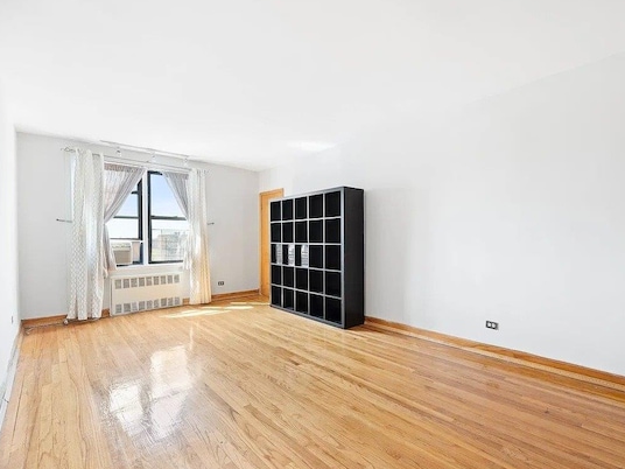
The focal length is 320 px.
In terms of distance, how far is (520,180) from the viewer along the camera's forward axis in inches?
119

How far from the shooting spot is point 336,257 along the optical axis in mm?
4727

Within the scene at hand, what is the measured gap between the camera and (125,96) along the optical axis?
11.5 ft

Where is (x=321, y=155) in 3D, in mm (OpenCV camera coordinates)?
(167, -1328, 5409)

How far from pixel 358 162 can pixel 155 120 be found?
272 cm

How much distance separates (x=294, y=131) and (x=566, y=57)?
3.08 meters

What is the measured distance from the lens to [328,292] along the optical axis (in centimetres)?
476

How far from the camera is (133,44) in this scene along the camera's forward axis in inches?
102

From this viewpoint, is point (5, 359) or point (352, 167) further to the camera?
point (352, 167)

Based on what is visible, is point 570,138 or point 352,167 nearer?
point 570,138

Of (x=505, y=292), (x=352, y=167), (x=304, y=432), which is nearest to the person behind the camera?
(x=304, y=432)

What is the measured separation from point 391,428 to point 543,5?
9.57 feet

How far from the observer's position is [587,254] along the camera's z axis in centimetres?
261

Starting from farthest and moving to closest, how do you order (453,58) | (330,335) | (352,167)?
(352,167) > (330,335) > (453,58)

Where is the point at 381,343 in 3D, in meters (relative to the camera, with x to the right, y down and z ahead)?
(0.82, 1.27, 3.70)

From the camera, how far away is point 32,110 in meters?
3.95

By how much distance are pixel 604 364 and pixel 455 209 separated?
1.90 meters

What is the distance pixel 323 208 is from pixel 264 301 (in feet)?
8.27

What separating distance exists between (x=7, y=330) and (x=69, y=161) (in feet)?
9.28

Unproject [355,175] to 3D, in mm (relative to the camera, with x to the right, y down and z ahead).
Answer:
(652, -880, 4757)

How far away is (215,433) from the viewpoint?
2073mm

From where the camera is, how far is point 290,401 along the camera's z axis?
7.96ft

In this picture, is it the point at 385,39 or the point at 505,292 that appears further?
the point at 505,292
